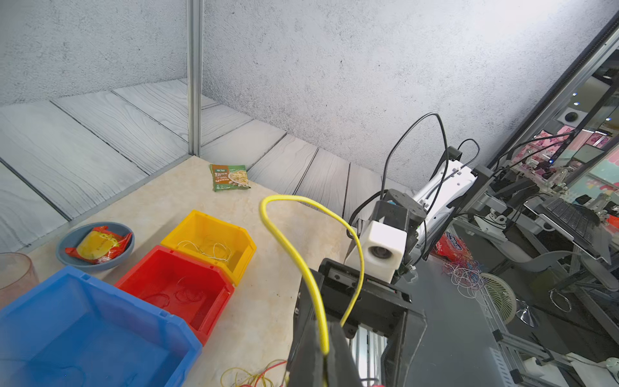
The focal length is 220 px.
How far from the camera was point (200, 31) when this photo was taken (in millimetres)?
650

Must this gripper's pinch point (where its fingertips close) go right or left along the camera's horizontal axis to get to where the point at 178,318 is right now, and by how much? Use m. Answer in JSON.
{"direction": "left", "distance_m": 0.220}

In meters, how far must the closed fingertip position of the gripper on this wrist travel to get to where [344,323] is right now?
0.163

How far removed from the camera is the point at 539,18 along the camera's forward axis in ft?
1.774

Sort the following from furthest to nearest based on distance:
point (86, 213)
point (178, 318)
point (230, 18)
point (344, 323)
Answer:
point (230, 18) > point (86, 213) > point (178, 318) > point (344, 323)

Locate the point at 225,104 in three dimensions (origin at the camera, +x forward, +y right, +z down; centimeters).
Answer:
(77.0, -32.7, -33.6)

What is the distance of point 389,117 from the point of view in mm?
718

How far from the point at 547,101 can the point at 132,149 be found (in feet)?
3.857

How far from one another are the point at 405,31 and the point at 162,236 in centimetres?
82.3

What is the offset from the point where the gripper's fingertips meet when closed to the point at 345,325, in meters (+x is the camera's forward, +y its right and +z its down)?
(0.144, 0.031, 0.074)

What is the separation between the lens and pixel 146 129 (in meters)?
0.641

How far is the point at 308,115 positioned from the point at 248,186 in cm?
32.2

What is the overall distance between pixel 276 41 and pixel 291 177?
42.5 cm

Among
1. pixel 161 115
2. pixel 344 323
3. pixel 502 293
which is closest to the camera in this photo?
pixel 344 323

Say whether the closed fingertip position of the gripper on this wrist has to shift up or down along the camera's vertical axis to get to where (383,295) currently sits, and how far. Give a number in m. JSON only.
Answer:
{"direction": "down", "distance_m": 0.032}

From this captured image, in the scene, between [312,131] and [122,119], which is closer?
[122,119]

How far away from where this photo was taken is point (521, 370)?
62.6 cm

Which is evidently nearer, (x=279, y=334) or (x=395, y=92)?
(x=279, y=334)

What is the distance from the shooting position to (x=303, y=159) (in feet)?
2.755

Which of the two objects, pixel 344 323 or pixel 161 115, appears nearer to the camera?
pixel 344 323

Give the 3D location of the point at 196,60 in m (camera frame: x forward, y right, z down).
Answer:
(0.685, -0.382, -0.428)

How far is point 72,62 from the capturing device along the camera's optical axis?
43.3 centimetres

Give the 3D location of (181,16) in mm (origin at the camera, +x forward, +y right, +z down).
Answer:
(640, -402, -521)

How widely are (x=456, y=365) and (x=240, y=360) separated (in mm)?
557

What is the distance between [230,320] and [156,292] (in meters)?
0.163

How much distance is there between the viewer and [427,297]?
72.0cm

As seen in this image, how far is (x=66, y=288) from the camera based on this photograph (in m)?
0.336
